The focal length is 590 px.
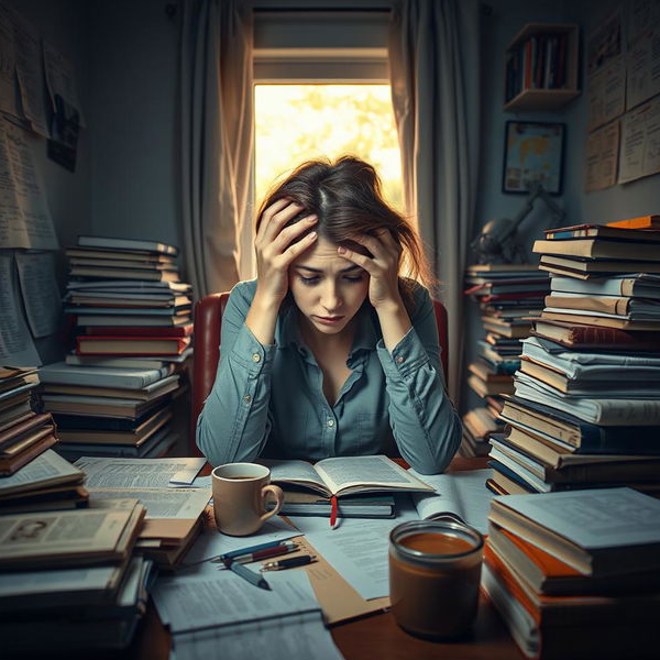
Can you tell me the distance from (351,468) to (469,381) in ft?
4.73

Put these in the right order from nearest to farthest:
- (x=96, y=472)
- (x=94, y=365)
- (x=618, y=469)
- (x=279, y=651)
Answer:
(x=279, y=651) < (x=618, y=469) < (x=96, y=472) < (x=94, y=365)

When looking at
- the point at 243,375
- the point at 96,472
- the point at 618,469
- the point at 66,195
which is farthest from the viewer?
the point at 66,195

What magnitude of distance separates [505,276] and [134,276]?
4.06ft

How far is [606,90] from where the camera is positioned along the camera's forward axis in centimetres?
202

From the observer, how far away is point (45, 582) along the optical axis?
0.56 meters

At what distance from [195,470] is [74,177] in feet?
4.97

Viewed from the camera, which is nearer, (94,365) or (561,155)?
(94,365)

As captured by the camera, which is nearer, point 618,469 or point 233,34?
point 618,469

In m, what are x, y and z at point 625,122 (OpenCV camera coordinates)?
(0.95, -0.67, 1.89)

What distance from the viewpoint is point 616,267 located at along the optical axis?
877mm

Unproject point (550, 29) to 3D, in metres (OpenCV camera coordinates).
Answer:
(0.81, -1.10, 2.15)

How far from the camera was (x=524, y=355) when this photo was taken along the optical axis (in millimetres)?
988

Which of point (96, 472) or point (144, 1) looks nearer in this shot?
point (96, 472)

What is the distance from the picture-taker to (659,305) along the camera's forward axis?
85 cm

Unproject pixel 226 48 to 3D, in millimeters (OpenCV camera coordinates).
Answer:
(-403, -1089, 2275)

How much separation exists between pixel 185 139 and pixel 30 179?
697mm

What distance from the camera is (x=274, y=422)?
52.0 inches

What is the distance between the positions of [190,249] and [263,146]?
58 centimetres

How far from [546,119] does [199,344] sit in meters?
1.70

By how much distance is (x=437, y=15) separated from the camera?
2246mm

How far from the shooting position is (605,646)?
575mm

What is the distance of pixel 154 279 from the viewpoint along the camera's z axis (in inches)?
71.0
